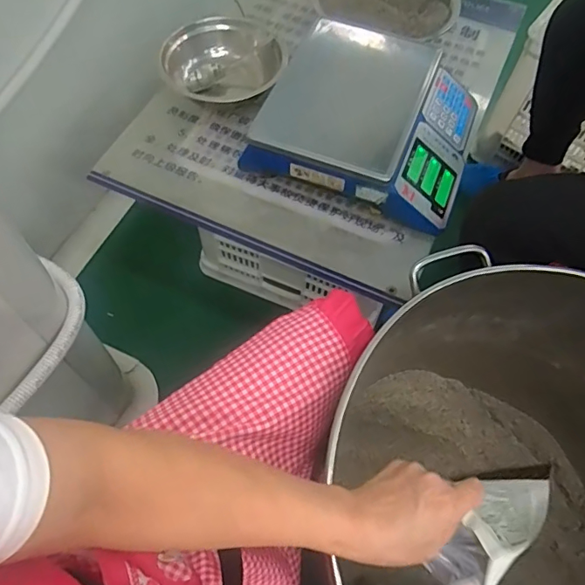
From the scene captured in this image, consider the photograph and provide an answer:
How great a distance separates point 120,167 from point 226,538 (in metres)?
0.64

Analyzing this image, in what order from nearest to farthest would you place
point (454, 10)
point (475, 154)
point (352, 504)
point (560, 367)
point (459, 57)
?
point (352, 504) < point (560, 367) < point (454, 10) < point (459, 57) < point (475, 154)

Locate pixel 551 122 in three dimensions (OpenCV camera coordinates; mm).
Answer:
(533, -350, 1020)

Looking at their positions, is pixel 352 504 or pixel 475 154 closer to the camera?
pixel 352 504

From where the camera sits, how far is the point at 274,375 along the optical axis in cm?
52.2

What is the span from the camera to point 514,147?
49.86 inches

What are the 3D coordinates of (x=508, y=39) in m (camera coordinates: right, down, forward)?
(0.453, -0.530, 1.038)

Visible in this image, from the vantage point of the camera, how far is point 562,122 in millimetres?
1013

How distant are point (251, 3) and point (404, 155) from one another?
2.048 ft

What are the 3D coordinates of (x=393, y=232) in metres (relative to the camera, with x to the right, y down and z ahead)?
(0.160, -0.095, 0.788)

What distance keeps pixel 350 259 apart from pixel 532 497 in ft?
1.43

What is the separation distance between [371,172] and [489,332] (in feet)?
0.97

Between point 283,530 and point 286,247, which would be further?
point 286,247

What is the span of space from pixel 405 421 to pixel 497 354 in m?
0.20

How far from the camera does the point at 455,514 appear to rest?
1.308 ft

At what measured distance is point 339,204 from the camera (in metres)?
0.81

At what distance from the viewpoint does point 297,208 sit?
0.80 metres

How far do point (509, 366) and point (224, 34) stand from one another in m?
0.79

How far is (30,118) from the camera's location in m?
0.89

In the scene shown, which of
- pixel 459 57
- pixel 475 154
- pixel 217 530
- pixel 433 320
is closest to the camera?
pixel 217 530

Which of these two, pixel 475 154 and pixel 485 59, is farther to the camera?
pixel 475 154

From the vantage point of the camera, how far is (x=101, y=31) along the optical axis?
966mm

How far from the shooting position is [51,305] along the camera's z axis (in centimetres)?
60.0
